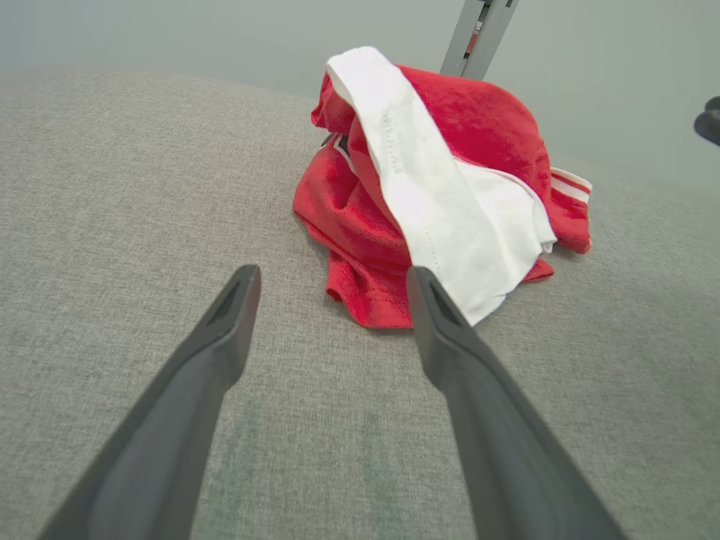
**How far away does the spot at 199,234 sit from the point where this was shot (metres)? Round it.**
~0.19 metres.

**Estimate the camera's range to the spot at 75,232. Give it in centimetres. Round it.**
~17 centimetres.

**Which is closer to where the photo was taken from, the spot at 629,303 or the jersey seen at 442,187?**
The jersey seen at 442,187.

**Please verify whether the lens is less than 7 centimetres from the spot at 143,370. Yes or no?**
No.

